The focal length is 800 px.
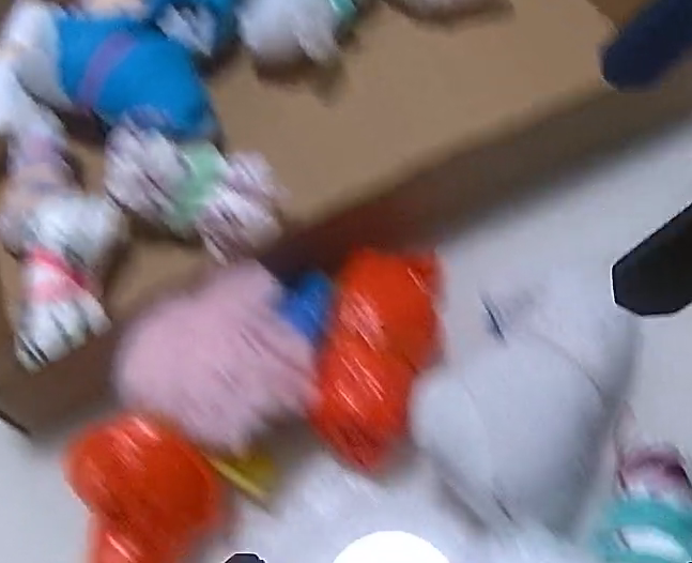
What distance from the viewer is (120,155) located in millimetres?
287

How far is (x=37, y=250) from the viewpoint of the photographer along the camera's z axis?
0.278 metres

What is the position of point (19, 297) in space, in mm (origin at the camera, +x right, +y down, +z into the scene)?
(-130, 3, 295)

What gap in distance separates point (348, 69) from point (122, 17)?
101 millimetres

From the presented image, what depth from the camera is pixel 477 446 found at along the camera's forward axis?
204 mm

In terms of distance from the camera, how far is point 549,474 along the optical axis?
201mm

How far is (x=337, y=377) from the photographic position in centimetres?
23.2

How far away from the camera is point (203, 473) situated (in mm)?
234

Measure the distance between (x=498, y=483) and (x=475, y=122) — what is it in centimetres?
15.9

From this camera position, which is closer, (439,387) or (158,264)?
(439,387)

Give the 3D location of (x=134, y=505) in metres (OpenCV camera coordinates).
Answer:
(-0.064, 0.064, 0.220)

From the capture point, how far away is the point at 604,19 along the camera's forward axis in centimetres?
32.8

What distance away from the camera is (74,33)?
313 millimetres

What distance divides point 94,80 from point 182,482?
169 millimetres

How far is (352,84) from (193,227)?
0.097 m

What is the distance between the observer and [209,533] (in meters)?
0.243

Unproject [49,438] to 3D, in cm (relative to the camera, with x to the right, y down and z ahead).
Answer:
(-11.0, 5.3, 27.0)

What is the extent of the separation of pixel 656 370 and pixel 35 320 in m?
0.213

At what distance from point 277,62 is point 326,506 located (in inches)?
7.48
